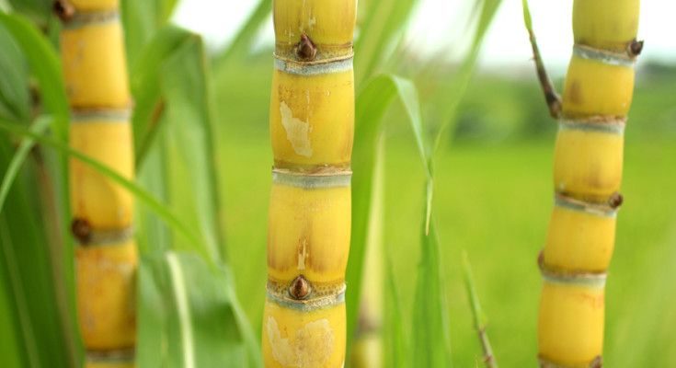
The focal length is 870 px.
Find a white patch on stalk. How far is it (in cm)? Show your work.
Position in the image: (296, 131)
Edges: (282, 101), (308, 156)
Apparent size = sqrt((308 - 282)^2 + (156 - 101)^2) = 61 px
Real size: about 2.7 cm
Depth = focal length * real size / apparent size = 870 * 2.7 / 61 = 38.5 cm
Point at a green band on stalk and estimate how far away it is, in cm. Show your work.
Position in the image: (313, 178)
Edges: (272, 178), (350, 179)
Apparent size = sqrt((350 - 272)^2 + (179 - 178)^2) = 78 px
Real size: about 3.5 cm
Depth = focal length * real size / apparent size = 870 * 3.5 / 78 = 39.0 cm
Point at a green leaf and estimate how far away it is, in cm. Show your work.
Position in the image: (366, 168)
Edges: (348, 336), (392, 76)
Apparent size = sqrt((392 - 348)^2 + (336 - 76)^2) = 264 px
Real size: about 14.6 cm
Depth = focal length * real size / apparent size = 870 * 14.6 / 264 = 48.1 cm
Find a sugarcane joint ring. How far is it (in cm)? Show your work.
Position in the image: (314, 65)
Edges: (274, 65), (351, 64)
Apparent size = sqrt((351 - 274)^2 + (65 - 64)^2) = 77 px
Real size: about 3.3 cm
Depth = focal length * real size / apparent size = 870 * 3.3 / 77 = 37.3 cm
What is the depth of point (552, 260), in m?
0.457
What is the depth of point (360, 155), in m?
0.486
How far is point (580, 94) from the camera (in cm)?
43.8
